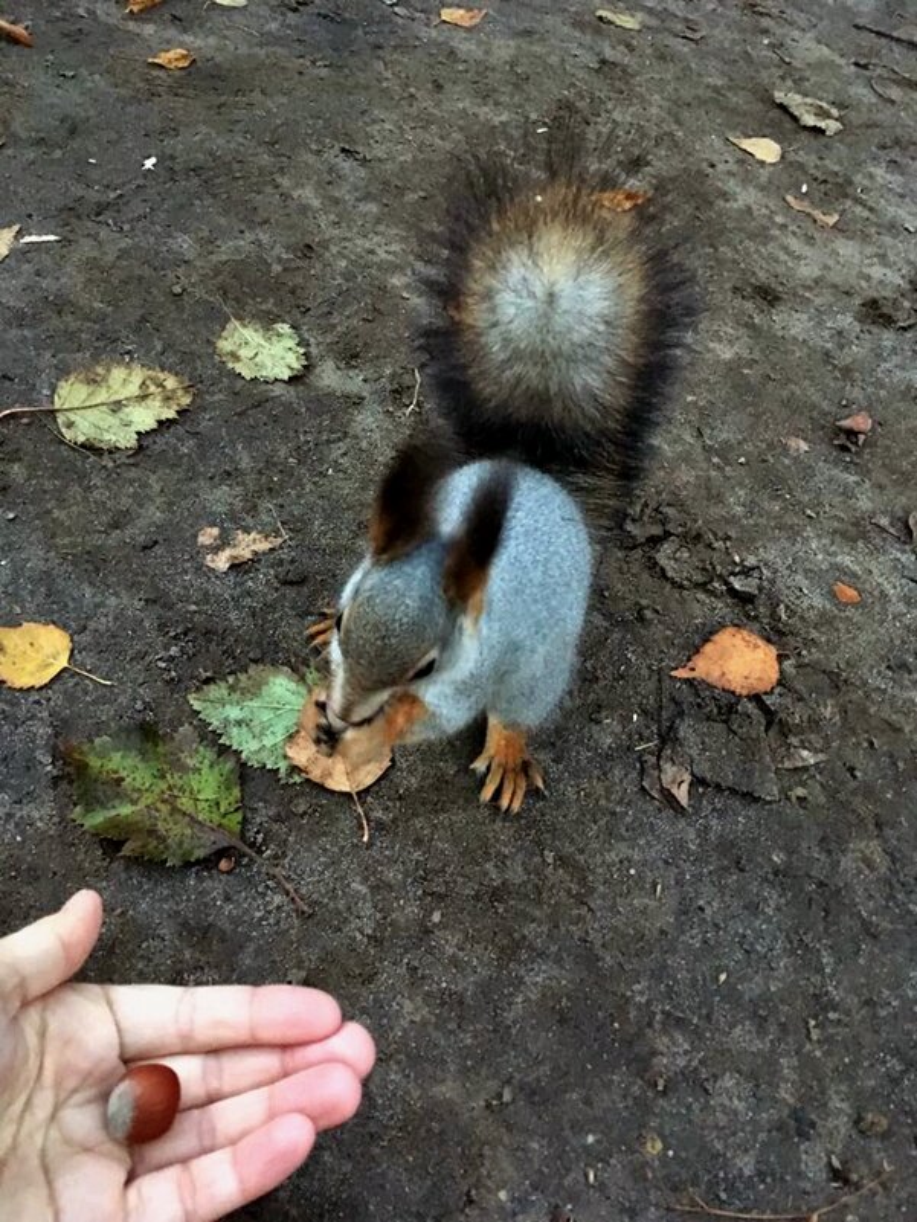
**open gripper how much for the squirrel, in centimetres?**
Approximately 7.6 centimetres.

**Please report the distance between the lens and the squirrel. Give it in centimetres.**
The camera is 62.3 centimetres from the squirrel.

